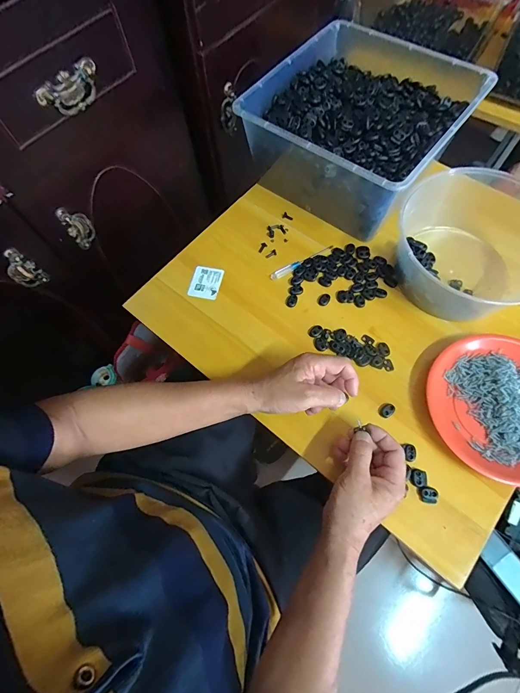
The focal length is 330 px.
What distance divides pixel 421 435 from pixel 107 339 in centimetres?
64.9

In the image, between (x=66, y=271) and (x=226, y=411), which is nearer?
(x=226, y=411)

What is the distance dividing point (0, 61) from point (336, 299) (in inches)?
19.65

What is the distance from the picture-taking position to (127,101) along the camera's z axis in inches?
20.12

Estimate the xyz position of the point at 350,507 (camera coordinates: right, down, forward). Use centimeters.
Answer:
(9.5, 17.0, 35.2)

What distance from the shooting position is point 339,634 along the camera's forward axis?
0.32 m

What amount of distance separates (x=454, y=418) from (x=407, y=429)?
0.212 feet

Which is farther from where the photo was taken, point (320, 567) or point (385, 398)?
point (385, 398)

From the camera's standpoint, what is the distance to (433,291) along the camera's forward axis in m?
0.48

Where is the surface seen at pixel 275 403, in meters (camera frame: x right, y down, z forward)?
(0.018, 0.067, 0.391)

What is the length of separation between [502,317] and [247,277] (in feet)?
1.34

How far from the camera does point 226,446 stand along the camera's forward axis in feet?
1.68

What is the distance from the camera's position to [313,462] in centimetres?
44.4

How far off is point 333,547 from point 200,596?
0.14m

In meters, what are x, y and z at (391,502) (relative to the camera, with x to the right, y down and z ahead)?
(0.144, 0.170, 0.364)

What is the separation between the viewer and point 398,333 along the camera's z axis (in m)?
0.51

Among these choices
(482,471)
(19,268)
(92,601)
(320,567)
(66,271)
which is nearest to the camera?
(92,601)

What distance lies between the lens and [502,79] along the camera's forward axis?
2.243ft

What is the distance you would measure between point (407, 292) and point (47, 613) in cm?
53.6

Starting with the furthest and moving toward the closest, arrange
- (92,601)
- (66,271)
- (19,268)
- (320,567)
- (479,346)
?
(66,271) > (19,268) > (479,346) > (320,567) > (92,601)

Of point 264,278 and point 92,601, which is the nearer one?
point 92,601

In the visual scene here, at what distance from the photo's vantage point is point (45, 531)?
24.1 cm

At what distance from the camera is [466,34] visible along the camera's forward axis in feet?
2.68
